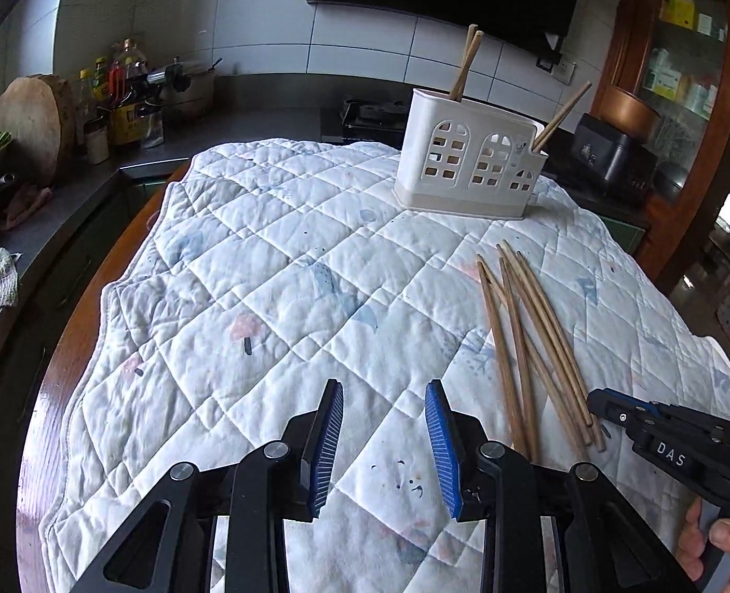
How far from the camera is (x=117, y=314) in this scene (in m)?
0.198

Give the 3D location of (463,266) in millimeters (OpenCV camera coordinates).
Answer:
(97, -31, 306)

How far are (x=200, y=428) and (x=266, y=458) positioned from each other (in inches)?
4.64

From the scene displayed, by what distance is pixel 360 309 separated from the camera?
245mm

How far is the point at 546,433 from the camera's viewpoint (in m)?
0.179

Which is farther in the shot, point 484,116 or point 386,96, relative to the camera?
point 386,96

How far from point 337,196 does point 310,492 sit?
359 millimetres

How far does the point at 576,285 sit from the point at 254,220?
372 mm

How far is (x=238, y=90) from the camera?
83.1 centimetres

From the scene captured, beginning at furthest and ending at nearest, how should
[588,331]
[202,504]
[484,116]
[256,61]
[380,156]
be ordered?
[256,61] → [380,156] → [484,116] → [588,331] → [202,504]

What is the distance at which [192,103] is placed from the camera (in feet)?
2.268

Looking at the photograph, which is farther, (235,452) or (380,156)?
(380,156)

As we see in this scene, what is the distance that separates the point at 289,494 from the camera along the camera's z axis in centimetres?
6.5

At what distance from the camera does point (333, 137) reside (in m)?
0.647

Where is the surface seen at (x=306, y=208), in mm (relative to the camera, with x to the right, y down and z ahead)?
(-67, -100, 353)

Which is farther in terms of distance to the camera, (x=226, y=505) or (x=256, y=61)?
(x=256, y=61)

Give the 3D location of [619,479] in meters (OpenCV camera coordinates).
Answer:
(0.183, 0.132, 0.147)

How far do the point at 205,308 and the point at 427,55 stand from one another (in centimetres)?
109.1

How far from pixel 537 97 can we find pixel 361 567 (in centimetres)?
143.4

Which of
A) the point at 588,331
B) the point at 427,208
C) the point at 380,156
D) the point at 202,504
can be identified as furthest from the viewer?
the point at 380,156

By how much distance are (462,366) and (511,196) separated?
28.3 cm

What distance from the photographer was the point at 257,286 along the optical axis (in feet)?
0.821

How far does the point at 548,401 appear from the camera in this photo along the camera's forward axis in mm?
198
